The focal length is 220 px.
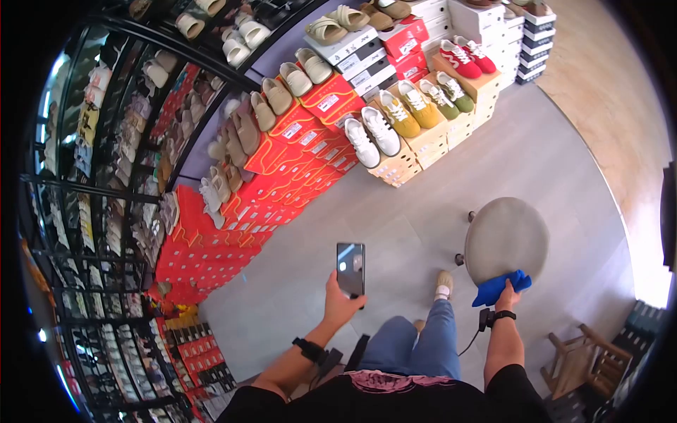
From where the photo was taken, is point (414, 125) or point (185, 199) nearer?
point (414, 125)

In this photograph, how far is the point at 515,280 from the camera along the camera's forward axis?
493 millimetres

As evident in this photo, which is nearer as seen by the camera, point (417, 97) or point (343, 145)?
point (417, 97)

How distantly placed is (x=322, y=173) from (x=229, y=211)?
0.576 m

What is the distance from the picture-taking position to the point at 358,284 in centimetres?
49.4

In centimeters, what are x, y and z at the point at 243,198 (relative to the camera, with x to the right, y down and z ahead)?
(-54.0, -9.8, 103.3)

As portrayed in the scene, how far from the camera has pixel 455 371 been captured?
40.7 cm

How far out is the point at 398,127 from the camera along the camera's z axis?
2.489ft

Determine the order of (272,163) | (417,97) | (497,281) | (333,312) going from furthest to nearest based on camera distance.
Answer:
1. (272,163)
2. (417,97)
3. (497,281)
4. (333,312)

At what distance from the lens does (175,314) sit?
1841 mm

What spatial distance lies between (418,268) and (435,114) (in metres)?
0.762

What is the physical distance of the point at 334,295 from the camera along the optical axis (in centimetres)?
47.1

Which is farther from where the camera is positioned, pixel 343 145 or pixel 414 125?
pixel 343 145

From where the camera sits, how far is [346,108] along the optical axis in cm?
78.4

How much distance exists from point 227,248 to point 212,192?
504 mm

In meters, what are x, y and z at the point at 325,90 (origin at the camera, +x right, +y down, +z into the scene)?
(-0.081, -0.464, 0.697)

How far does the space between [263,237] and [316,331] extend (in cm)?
123.5

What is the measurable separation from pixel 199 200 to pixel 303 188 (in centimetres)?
64.5

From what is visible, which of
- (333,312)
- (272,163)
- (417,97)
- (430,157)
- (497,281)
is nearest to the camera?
(333,312)

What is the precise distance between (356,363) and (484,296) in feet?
1.399

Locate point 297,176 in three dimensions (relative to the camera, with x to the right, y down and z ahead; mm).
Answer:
(-269, -218, 1134)

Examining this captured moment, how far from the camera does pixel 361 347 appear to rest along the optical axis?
0.570m

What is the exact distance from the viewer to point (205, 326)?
1.895 m
